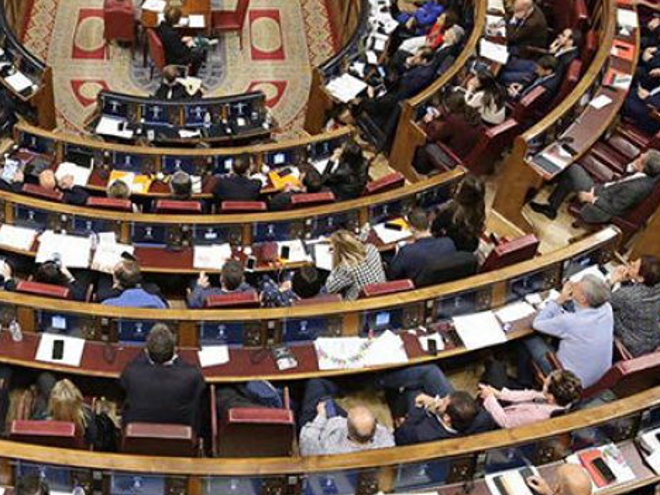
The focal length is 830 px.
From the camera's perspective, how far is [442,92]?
8764mm

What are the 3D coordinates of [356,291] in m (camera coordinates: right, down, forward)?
(0.17, 0.31, 6.23)

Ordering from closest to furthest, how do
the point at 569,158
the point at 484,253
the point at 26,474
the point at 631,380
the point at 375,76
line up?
the point at 26,474
the point at 631,380
the point at 484,253
the point at 569,158
the point at 375,76

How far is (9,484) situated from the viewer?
4661 mm

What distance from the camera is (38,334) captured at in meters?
5.57

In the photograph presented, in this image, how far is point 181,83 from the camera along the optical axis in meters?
9.63

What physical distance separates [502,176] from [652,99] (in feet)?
5.83

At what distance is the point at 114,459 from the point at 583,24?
7.30 m

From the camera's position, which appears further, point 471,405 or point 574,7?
point 574,7

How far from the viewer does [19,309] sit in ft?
18.1

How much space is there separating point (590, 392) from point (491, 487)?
43.9 inches

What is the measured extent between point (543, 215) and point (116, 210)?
4173 millimetres

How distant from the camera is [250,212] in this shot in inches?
280

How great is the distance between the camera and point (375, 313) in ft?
19.0

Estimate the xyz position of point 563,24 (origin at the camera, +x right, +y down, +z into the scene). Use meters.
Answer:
(2.66, -2.61, 9.99)

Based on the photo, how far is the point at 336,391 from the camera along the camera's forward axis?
603 centimetres

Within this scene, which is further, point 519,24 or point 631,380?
point 519,24

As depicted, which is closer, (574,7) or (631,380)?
(631,380)

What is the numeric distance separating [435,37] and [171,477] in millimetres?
6599

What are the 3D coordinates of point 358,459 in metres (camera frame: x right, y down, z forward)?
(0.13, 1.15, 4.73)

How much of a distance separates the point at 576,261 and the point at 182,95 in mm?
5164

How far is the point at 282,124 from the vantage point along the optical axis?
1017 cm

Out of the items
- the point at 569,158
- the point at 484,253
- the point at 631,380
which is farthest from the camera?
the point at 569,158
